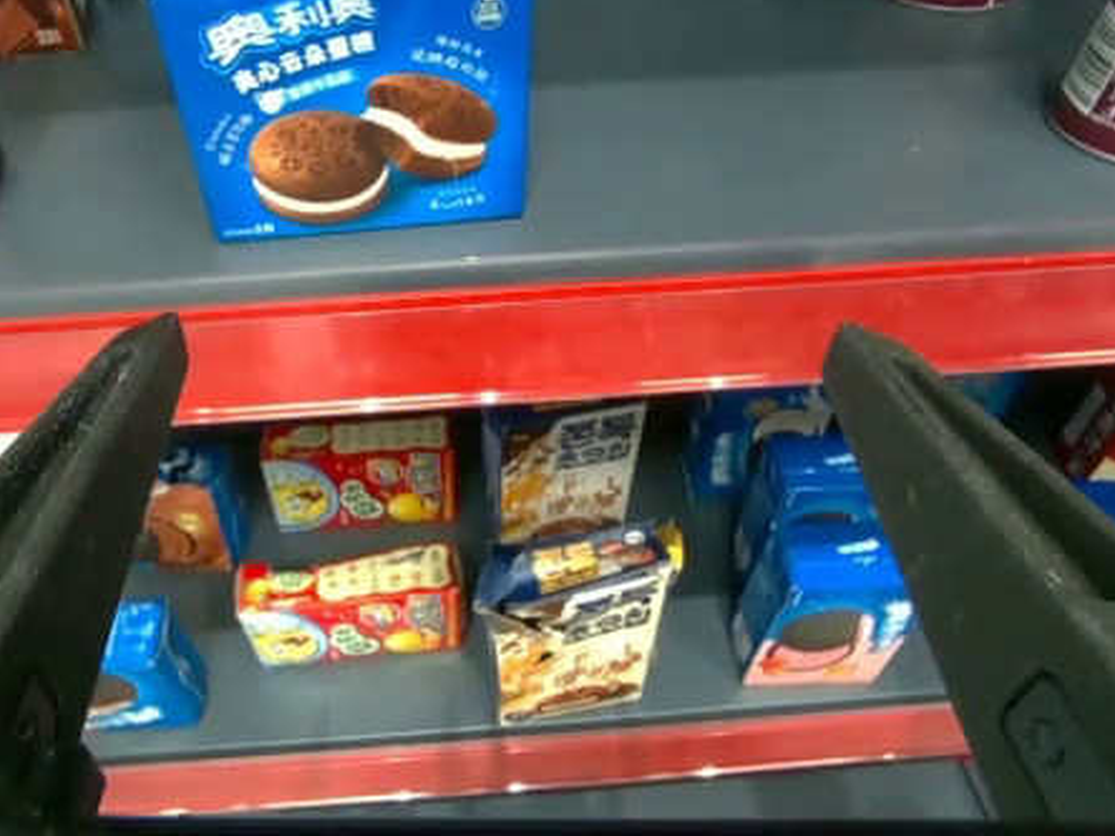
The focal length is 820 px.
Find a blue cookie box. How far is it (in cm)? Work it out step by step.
Position in the image: (346, 84)
Edges: (174, 85), (529, 85)
Apparent size = 529 - 174 = 355 px
True size ≈ 10.8 cm
Distance = focal length · true size / apparent size = 820 · 10.8 / 355 = 24.9 cm
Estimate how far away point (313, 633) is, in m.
0.59
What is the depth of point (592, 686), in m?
0.56
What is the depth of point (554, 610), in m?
0.50
